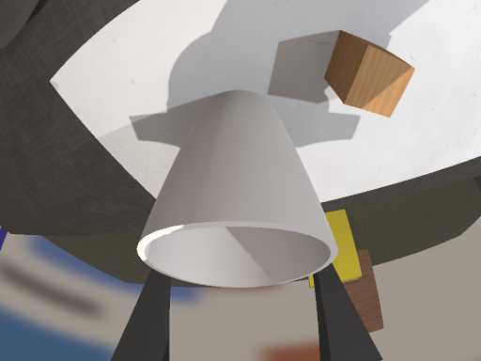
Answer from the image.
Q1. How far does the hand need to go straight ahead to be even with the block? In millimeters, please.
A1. About 26 mm, forward only.

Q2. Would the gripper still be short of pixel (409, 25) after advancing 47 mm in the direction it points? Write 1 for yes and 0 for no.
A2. 1

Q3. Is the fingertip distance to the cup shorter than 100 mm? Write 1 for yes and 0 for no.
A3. 1

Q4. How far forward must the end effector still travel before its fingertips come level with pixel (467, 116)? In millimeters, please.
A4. Looks like 55 mm.

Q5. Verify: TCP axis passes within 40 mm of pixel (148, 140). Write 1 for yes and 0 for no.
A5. 0

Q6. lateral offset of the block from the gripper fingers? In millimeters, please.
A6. About 61 mm to the right.

